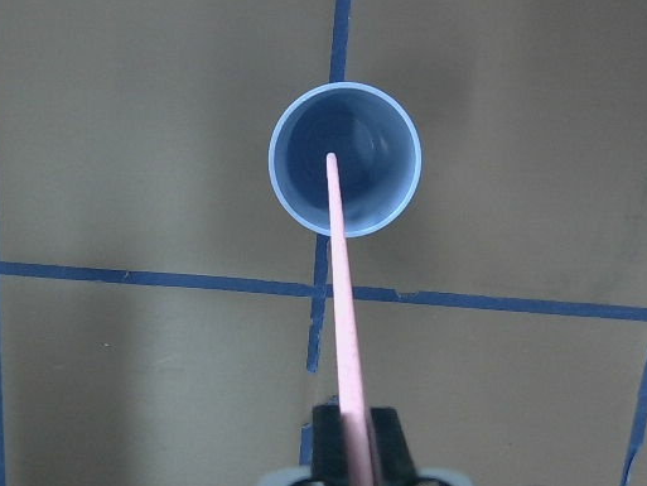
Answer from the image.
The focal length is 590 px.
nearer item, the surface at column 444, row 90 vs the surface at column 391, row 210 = surface at column 391, row 210
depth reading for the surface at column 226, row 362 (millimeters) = 439
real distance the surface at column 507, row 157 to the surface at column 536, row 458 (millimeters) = 230
